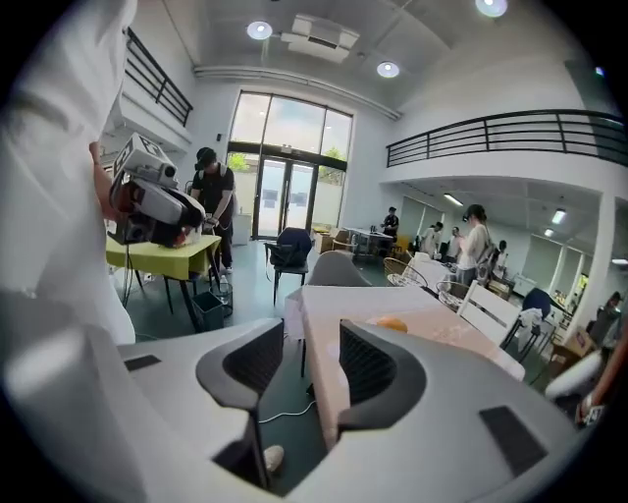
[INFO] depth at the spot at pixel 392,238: 3422 mm
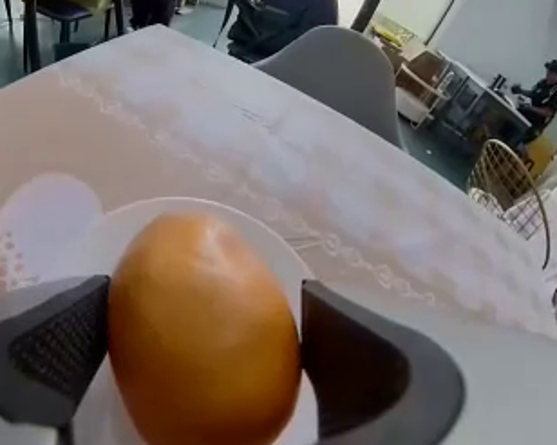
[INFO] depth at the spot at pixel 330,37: 635 mm
